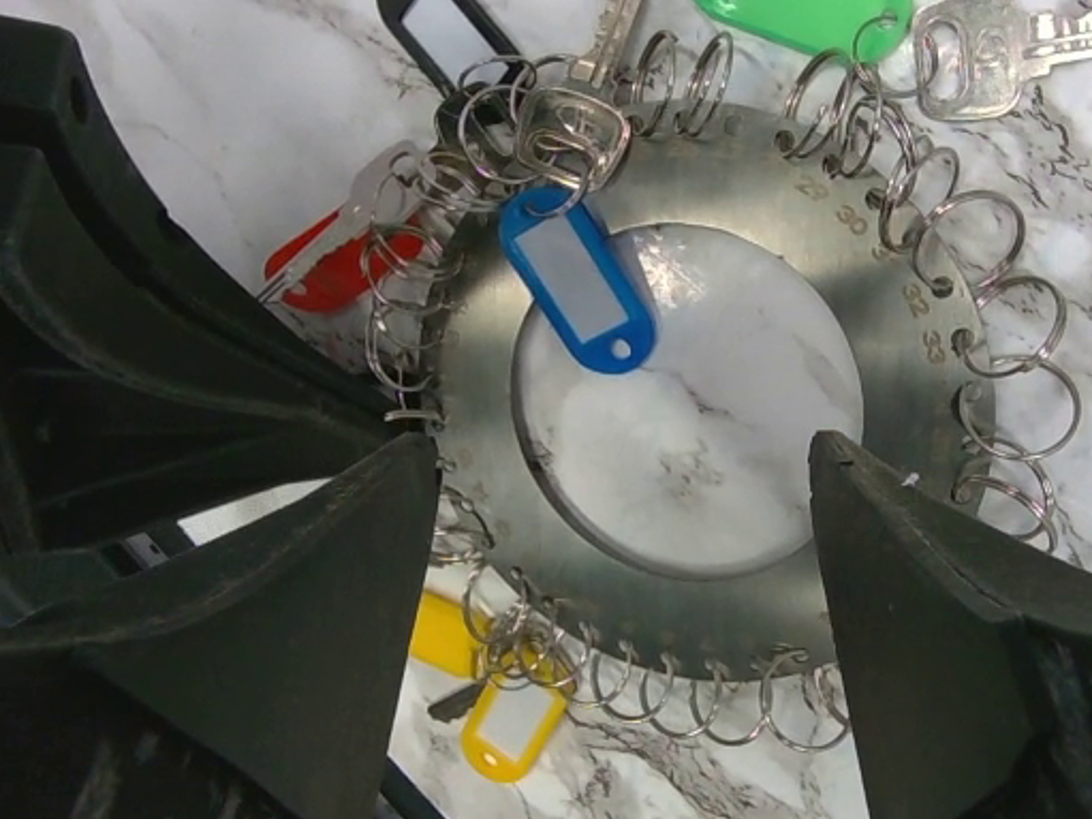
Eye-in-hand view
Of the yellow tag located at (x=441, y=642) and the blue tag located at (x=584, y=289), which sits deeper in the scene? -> yellow tag
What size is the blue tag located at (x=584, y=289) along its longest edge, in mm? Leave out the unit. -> 49
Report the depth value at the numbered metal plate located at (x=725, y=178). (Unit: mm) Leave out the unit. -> 188
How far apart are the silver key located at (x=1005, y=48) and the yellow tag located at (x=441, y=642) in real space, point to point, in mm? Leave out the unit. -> 207
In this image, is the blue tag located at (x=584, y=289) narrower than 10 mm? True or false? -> False.
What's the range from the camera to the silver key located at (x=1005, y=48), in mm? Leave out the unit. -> 165
